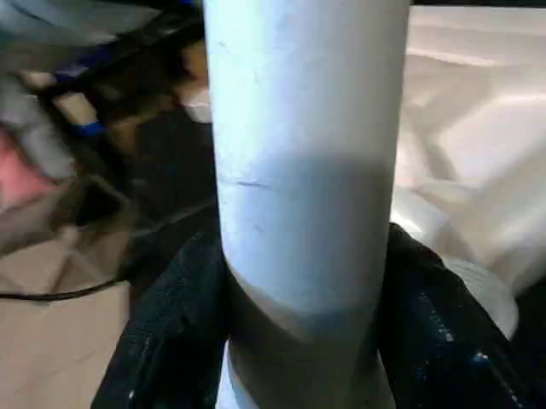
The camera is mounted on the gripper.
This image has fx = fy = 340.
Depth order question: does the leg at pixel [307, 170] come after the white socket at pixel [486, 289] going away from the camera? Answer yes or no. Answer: no
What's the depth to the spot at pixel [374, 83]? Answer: about 6.4 cm
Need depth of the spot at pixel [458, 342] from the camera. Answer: about 6.0 cm
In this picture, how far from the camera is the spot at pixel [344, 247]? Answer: about 7.1 cm
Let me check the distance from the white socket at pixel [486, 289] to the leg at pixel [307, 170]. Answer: about 21.9 cm
